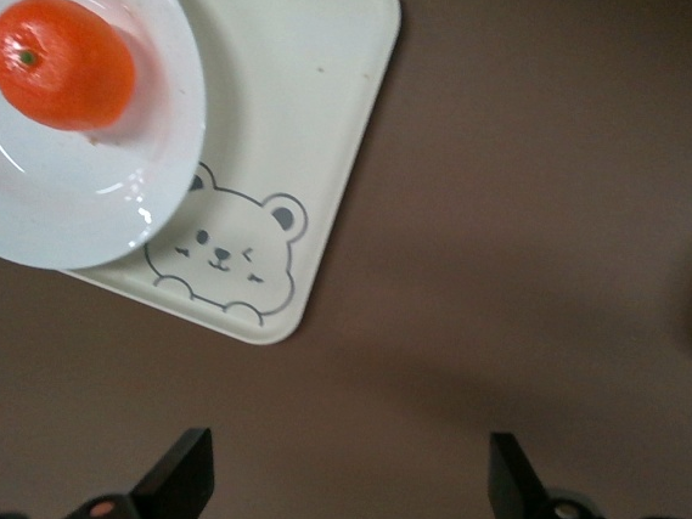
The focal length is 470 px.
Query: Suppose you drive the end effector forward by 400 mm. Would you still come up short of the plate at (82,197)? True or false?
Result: false
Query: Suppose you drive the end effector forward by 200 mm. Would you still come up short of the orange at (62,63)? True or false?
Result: false
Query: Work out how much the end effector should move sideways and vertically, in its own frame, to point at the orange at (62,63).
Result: It's 172 mm to the left and 165 mm up in the gripper's frame.
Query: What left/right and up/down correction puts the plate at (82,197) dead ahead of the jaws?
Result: 210 mm to the left and 93 mm up.
